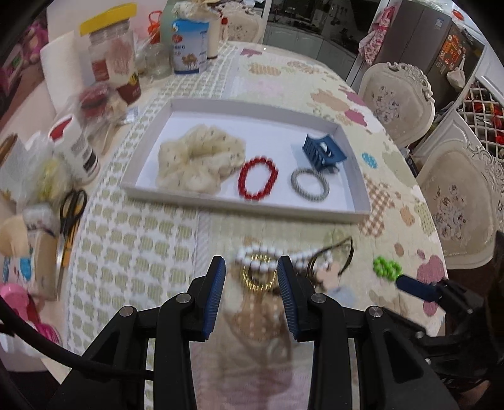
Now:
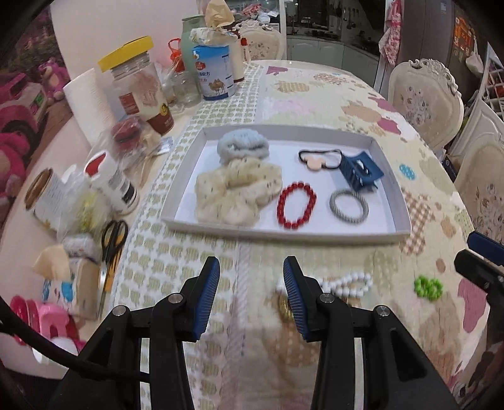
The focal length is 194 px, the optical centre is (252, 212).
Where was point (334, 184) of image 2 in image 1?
[296, 162]
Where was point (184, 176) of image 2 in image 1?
[147, 144]
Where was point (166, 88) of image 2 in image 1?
[139, 59]
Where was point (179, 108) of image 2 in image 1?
[148, 80]
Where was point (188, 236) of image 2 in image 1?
[147, 205]
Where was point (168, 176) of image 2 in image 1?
[131, 145]
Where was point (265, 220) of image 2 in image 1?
[226, 191]
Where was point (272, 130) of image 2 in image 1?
[239, 107]
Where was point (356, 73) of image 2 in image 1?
[330, 66]
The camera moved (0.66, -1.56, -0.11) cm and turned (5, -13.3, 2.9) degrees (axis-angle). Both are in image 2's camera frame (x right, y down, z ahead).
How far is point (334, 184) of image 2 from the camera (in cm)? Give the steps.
Match in image 1: (296, 162)
Lens distortion: too large to triangulate
Depth by eye ~ 27.9 cm
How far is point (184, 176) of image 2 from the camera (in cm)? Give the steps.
Match in image 1: (147, 144)
Lens distortion: too large to triangulate
Depth by eye ~ 29.4 cm
